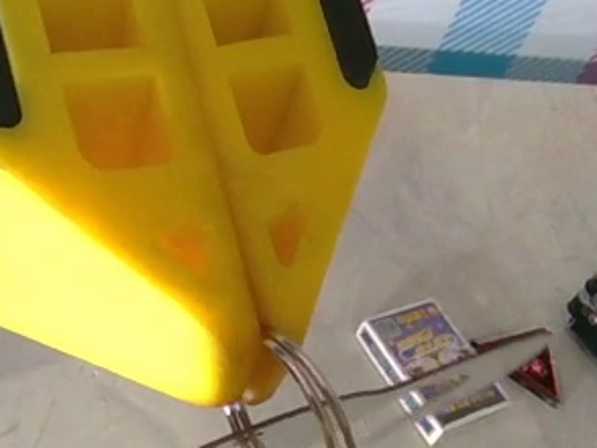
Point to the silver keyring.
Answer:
(327,442)

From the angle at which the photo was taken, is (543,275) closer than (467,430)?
No

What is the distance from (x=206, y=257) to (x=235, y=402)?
0.017 metres

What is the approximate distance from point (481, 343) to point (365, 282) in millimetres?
87

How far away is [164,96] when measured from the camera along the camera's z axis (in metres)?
0.085

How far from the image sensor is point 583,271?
0.653 metres

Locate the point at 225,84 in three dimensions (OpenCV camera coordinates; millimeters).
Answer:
(-8, -15, 89)

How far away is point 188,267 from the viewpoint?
8.0 centimetres

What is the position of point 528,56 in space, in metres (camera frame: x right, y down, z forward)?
(0.232, -0.171, 0.883)

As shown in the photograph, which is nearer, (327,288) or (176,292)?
(176,292)

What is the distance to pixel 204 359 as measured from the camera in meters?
0.083

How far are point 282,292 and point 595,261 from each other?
625 mm

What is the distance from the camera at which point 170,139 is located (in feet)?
0.276

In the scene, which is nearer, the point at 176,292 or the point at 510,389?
the point at 176,292

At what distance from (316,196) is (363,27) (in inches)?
0.92

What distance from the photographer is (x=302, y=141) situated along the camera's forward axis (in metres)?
0.095

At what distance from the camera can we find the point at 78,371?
465mm

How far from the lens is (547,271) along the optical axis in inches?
25.23
